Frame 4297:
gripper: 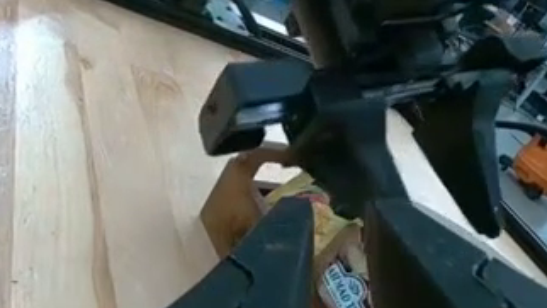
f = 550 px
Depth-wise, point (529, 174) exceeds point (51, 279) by 349.1 cm.
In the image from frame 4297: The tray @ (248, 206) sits 32.7 cm from the camera.
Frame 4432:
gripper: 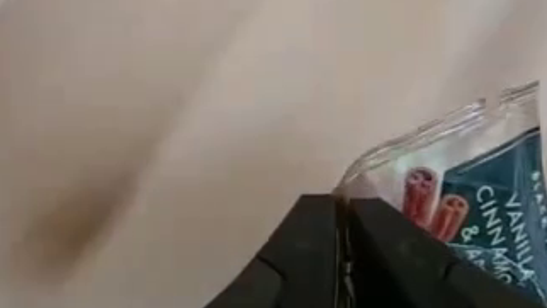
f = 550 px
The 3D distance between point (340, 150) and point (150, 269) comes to 5.8 cm.
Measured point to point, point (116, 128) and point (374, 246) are 6.8 cm apart.
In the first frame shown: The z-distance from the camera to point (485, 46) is 27.3 cm.
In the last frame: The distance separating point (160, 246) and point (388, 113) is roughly 7.3 cm.
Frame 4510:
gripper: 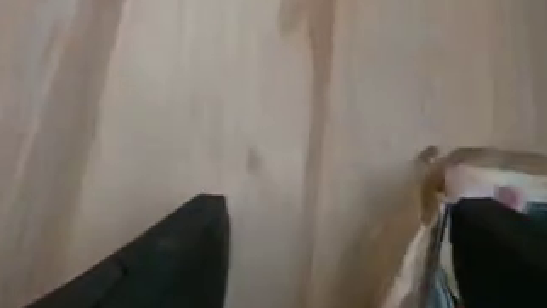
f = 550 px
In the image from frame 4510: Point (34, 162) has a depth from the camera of 9.3 cm.
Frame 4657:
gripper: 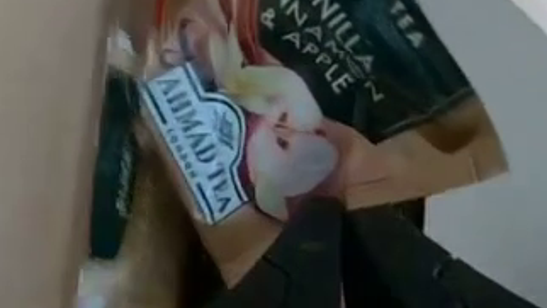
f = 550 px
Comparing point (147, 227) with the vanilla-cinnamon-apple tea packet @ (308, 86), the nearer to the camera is the vanilla-cinnamon-apple tea packet @ (308, 86).
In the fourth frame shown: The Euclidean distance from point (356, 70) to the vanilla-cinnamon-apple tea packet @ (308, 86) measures 1.1 cm.
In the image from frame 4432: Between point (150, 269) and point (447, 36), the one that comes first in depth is point (150, 269).
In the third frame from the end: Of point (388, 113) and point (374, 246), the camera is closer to point (374, 246).
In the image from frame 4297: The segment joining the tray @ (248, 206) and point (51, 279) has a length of 11.3 cm.
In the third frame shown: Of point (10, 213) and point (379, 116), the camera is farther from point (379, 116).
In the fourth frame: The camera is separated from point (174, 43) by 13.1 cm.
